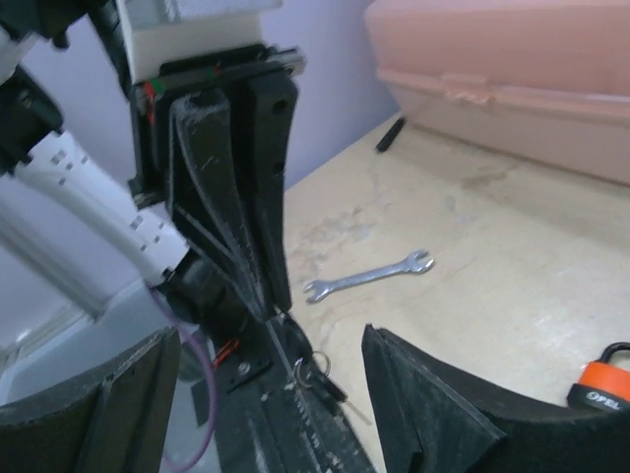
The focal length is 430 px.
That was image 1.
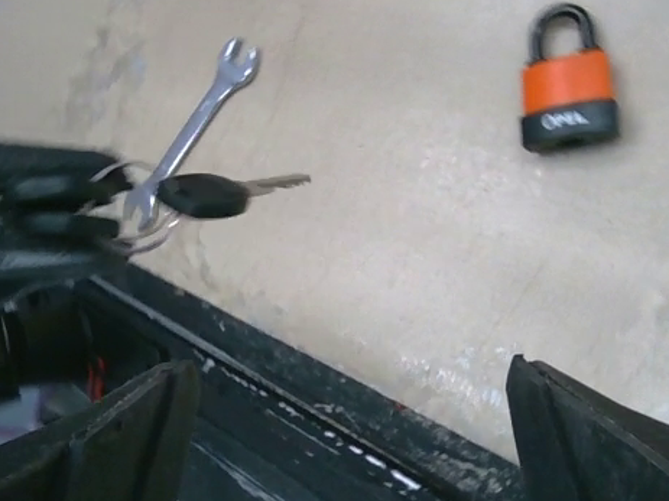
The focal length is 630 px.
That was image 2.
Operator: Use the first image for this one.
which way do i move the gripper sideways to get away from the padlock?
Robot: left
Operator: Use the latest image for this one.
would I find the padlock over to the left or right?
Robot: right
